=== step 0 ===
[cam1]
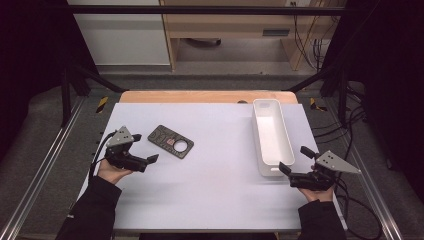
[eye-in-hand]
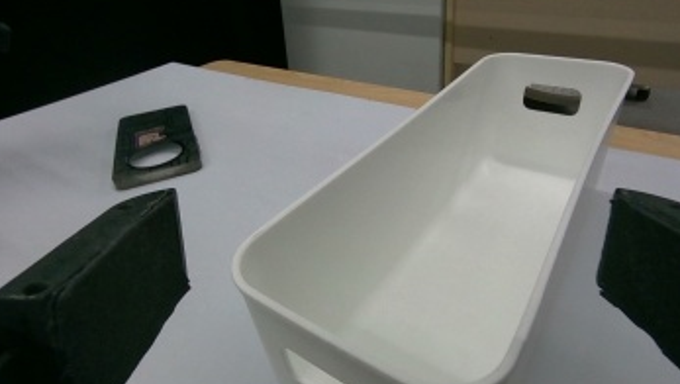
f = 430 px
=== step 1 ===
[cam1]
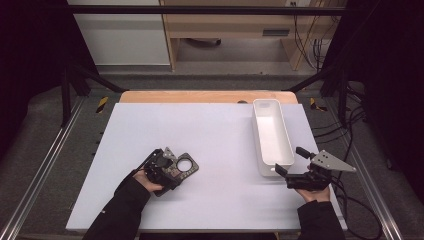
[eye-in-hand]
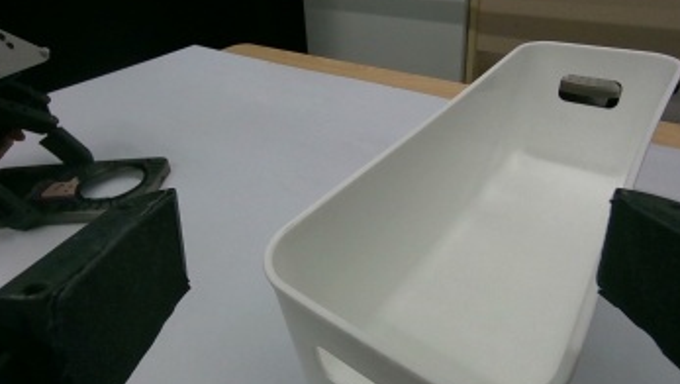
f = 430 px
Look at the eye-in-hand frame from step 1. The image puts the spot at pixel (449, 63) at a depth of 153 cm.
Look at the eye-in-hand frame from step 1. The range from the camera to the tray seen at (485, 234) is 28 cm.
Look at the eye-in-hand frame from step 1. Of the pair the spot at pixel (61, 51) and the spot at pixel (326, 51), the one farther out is the spot at pixel (326, 51).
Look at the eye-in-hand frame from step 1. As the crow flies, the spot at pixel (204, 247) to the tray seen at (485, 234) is 19 cm.
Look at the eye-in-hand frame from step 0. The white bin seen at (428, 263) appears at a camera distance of 27 cm.
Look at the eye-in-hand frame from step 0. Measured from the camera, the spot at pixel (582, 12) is 119 cm away.
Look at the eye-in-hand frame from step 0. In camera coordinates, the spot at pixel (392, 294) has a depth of 25 cm.
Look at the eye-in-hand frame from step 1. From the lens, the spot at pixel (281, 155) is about 39 cm away.
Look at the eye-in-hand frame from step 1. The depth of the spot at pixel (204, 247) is 29 cm.
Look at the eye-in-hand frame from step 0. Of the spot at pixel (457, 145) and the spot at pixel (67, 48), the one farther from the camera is the spot at pixel (67, 48).
